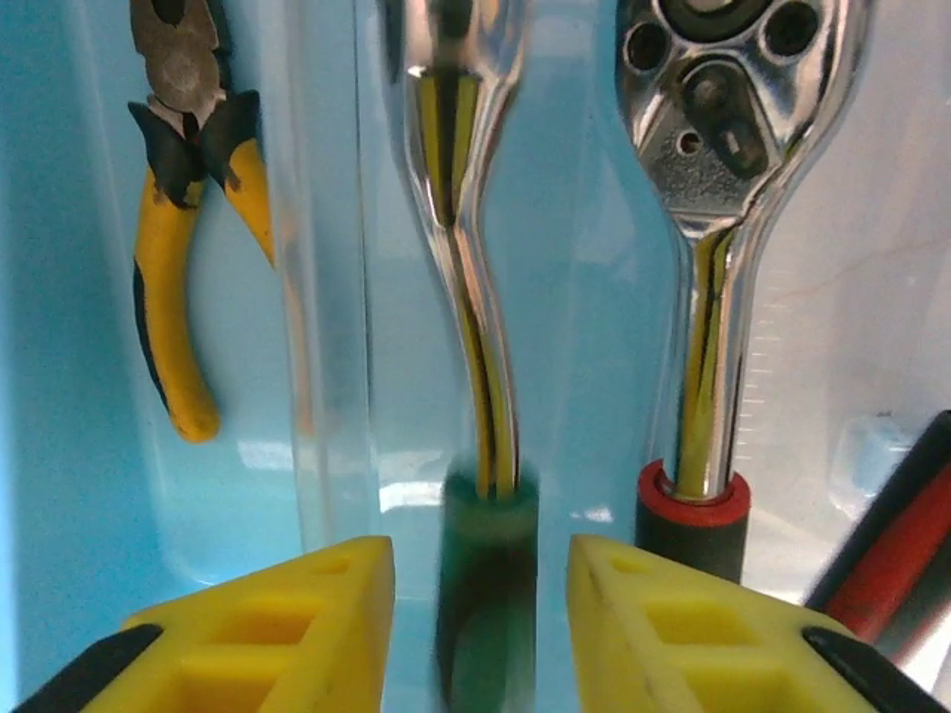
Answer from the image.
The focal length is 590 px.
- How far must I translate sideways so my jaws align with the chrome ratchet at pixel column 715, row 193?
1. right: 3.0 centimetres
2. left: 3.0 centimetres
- 1
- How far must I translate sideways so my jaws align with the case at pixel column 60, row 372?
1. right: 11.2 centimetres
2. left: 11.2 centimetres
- 2
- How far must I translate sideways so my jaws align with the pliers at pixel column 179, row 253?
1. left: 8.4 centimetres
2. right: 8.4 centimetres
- 1
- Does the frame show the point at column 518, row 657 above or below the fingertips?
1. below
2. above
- 1
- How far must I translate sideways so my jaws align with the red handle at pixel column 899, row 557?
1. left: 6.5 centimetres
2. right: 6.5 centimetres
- 2
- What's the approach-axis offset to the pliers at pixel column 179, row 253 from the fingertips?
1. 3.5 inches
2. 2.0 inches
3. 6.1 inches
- 1
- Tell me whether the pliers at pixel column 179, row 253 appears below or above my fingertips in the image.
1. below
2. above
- 2
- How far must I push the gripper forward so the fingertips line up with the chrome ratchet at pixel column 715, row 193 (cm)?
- 0.7 centimetres
